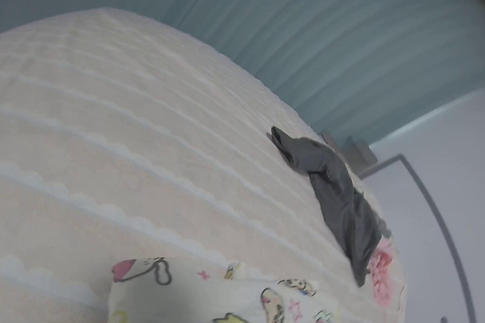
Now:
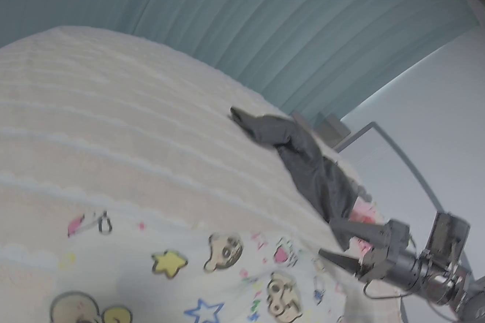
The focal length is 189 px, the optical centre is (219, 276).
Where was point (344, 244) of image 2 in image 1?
[360, 280]
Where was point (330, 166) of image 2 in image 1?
[360, 201]
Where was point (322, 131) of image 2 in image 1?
[349, 155]
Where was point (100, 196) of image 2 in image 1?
[141, 220]
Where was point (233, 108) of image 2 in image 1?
[274, 128]
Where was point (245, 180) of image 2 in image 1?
[281, 211]
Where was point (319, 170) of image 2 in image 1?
[349, 205]
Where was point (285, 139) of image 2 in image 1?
[320, 168]
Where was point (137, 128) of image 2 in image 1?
[181, 140]
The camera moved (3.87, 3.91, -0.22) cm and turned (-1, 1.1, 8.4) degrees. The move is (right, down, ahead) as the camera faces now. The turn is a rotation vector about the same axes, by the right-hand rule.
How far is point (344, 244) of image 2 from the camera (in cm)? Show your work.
In image 1: (360, 280)
Lens distortion: too large to triangulate
Depth ≈ 46.6 cm
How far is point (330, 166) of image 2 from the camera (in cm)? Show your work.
In image 1: (360, 201)
Lens distortion: too large to triangulate
Depth ≈ 45.3 cm
